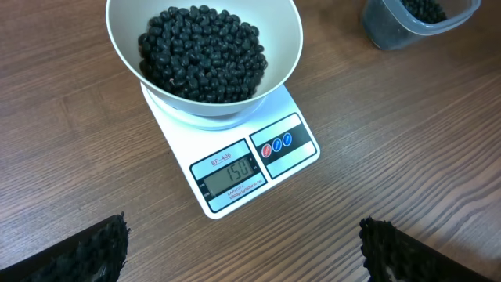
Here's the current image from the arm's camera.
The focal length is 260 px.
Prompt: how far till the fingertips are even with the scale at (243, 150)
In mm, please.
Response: Around 173 millimeters forward.

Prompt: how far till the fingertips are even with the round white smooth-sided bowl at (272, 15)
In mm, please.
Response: Around 230 millimeters forward.

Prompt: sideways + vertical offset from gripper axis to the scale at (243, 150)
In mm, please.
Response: It's 9 millimeters left and 58 millimeters down.

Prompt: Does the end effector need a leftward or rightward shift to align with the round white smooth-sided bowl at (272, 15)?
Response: Right, as far as I can tell.

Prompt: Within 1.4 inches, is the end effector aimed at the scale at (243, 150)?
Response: No

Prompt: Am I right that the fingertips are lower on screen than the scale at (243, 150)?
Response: Yes.

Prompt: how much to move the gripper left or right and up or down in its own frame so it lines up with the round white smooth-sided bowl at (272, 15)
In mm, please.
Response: Move 22 millimeters right and 74 millimeters up.

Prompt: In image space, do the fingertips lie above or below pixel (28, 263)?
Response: In the photo, the fingertips are above pixel (28, 263).

